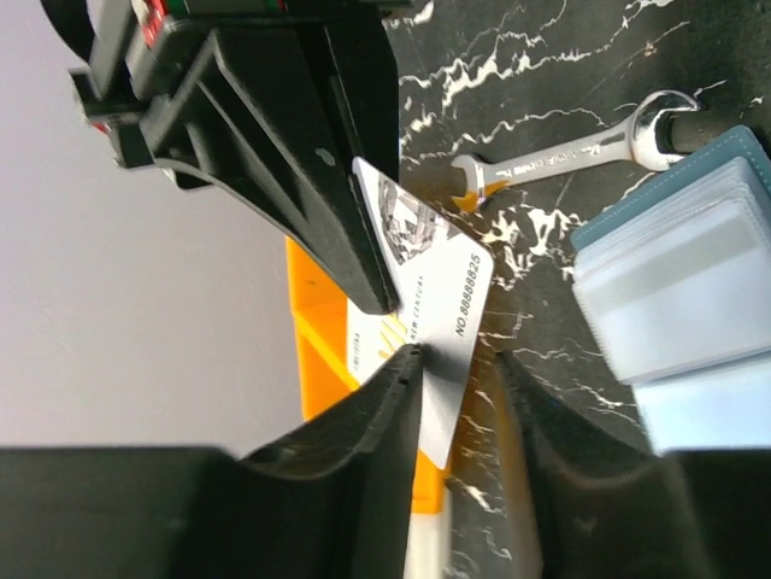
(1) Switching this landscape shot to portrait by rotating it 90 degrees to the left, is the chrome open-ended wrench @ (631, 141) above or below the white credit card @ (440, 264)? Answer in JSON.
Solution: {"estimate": "above"}
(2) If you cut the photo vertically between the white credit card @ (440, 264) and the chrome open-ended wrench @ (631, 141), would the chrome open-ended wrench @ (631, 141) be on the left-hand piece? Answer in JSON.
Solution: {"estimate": "no"}
